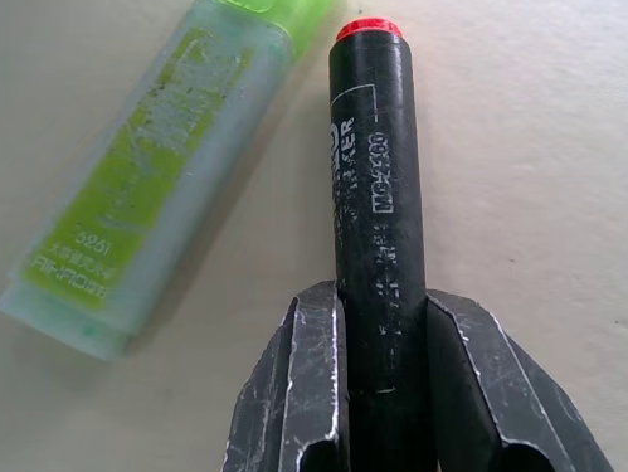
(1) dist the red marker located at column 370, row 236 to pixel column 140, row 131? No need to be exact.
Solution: 52 millimeters
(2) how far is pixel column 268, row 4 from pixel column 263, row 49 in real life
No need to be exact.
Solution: 11 millimeters
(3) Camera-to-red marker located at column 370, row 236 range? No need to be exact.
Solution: 91 millimeters
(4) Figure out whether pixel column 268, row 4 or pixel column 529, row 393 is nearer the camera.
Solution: pixel column 529, row 393
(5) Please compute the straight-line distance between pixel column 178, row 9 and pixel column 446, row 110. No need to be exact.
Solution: 72 millimeters
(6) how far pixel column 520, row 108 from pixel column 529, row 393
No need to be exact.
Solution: 78 millimeters
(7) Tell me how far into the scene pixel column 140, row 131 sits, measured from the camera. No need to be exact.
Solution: 104 millimeters
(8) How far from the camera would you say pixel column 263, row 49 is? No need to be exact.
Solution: 111 millimeters
